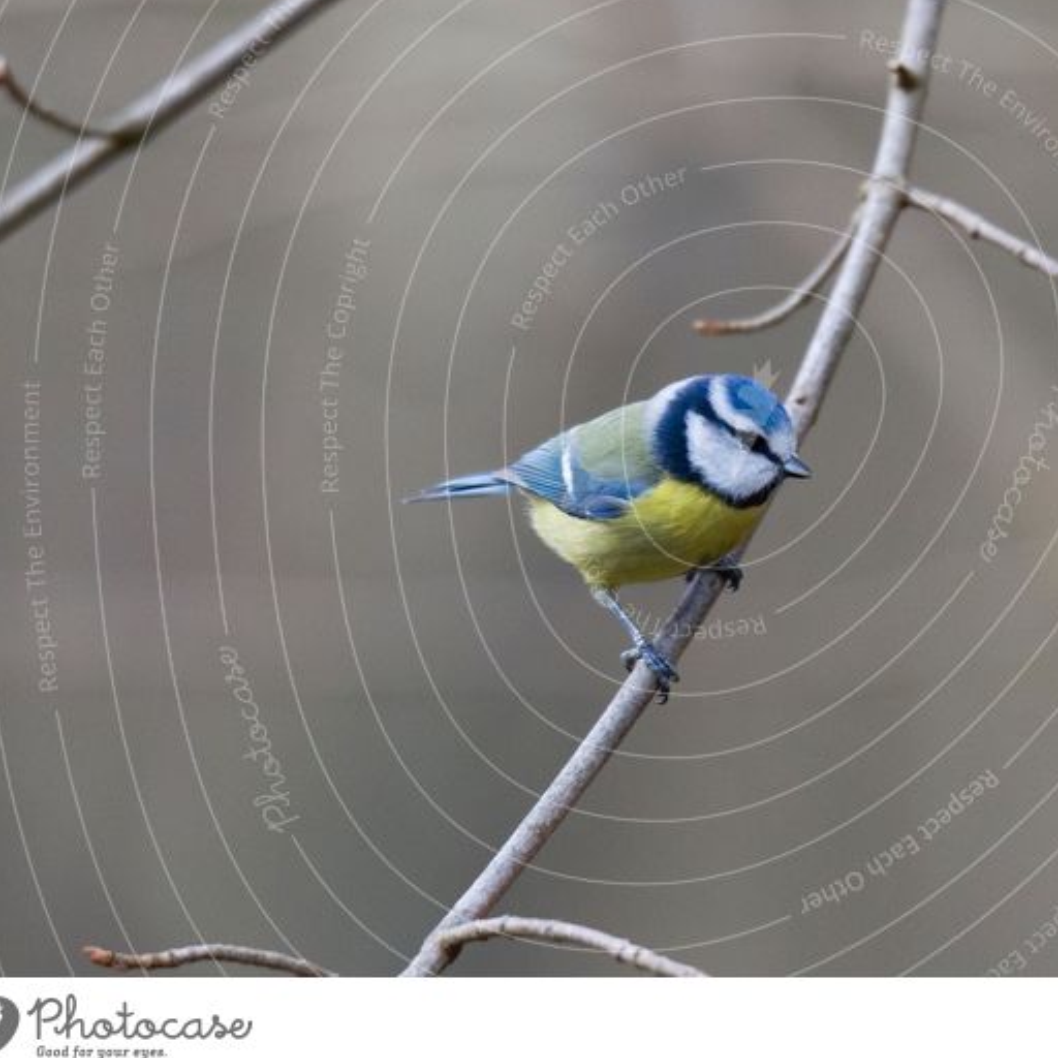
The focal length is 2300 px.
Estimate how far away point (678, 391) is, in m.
0.41
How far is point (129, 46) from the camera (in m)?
0.43
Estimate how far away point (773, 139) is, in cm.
44.7
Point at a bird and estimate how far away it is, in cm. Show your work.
Location: (651, 490)
Edge pixels: (408, 499), (796, 432)
Apparent size = sqrt((796 - 408)**2 + (499 - 432)**2) = 394 px
Physical size ~ 7.0 cm
Depth = focal length * physical size / apparent size = 2300 * 7.0 / 394 = 40.9 cm
